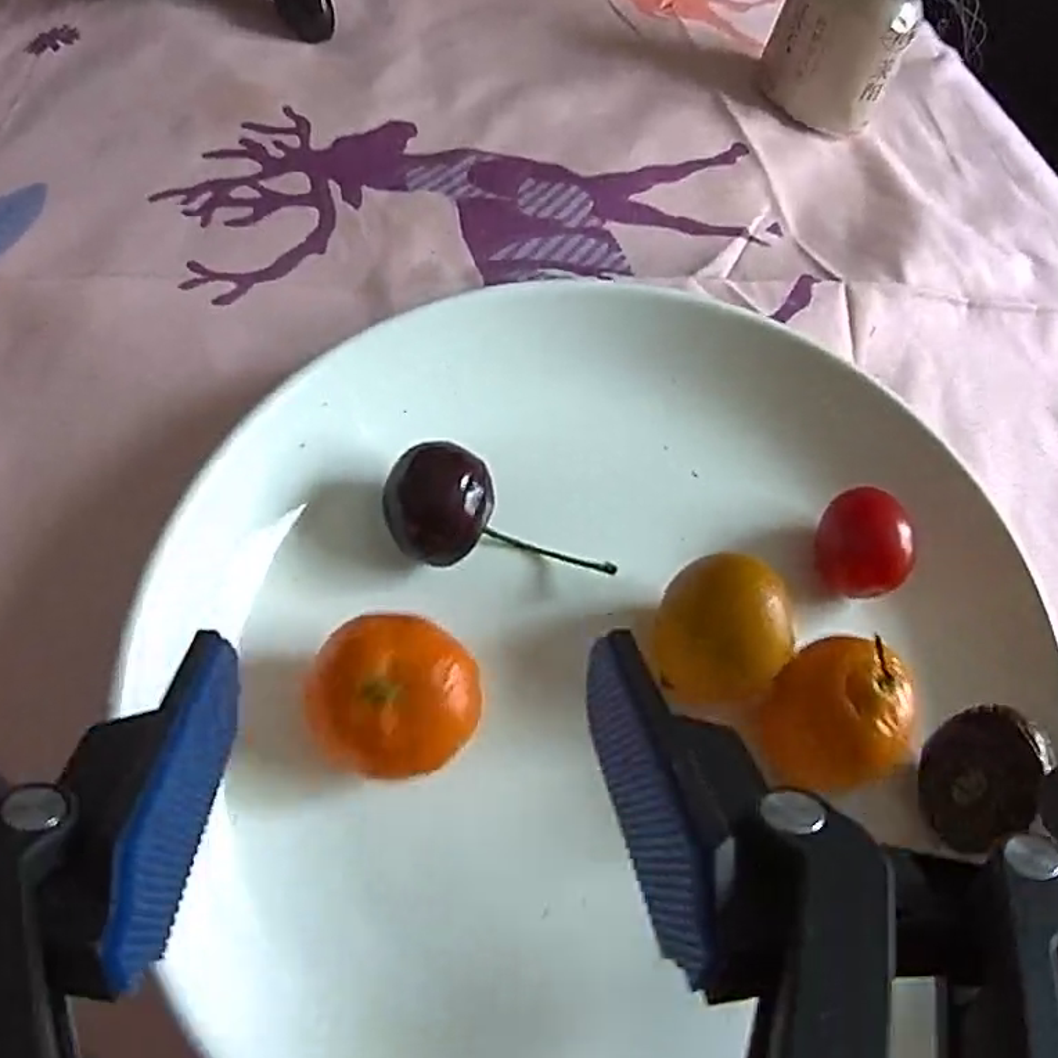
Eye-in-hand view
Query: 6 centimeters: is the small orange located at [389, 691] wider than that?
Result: No
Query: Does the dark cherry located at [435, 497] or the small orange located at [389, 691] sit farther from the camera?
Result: The dark cherry
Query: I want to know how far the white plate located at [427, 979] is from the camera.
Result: Approximately 0.163 meters
